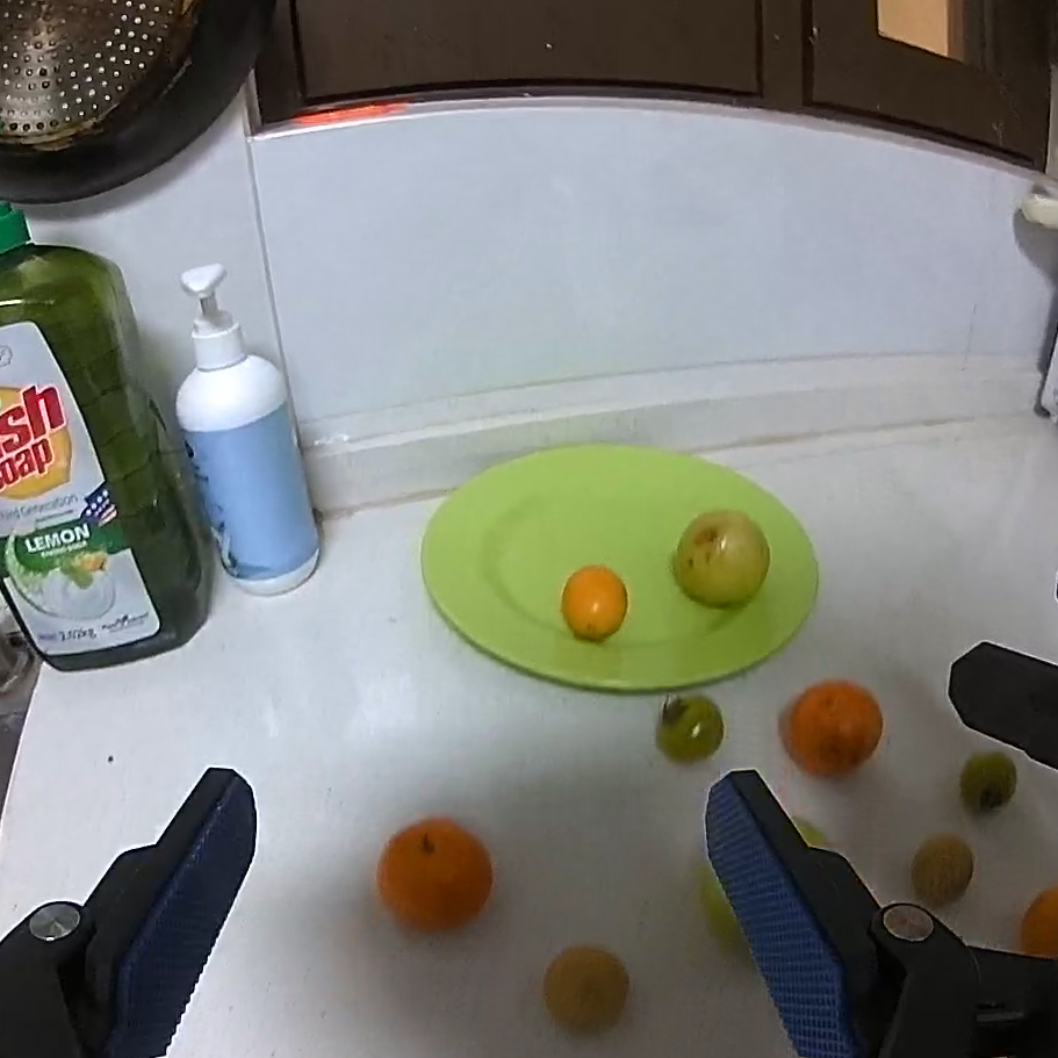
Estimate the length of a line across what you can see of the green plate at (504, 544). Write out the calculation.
Physical span ≈ 21.6 cm
Opposite edges: (423, 545), (815, 592)
Span in the image = √((815 − 423)² + (592 − 545)²) = 395 px
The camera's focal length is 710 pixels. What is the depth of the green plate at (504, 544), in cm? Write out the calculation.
Depth = focal length × physical span ÷ span in the image = 710 × 21.6 ÷ 395 = 38.8 cm
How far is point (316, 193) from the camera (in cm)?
35.3
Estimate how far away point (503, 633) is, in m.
0.34
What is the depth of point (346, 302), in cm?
39.8
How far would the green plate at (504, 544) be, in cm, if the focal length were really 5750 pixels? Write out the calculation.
Depth = focal length × physical span ÷ span in the image = 5750 × 21.6 ÷ 395 = 314.4 cm
